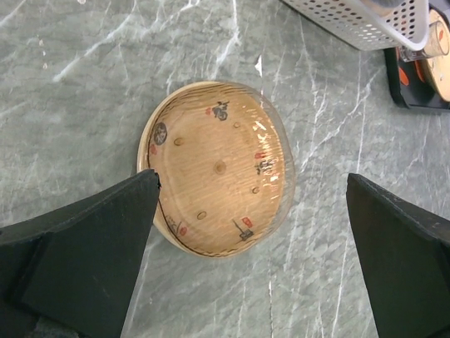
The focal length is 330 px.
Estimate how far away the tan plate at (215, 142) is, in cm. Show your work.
Actual size ≈ 14.8 cm
Edges: (191, 84), (241, 251)
Apparent size = √((241 − 191)² + (251 − 84)²) = 174 px
Depth = focal length × actual size / apparent size = 330 × 14.8 / 174 = 28.1 cm
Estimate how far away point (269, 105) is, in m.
0.340
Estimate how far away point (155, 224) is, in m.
0.237
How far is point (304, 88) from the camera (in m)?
0.407
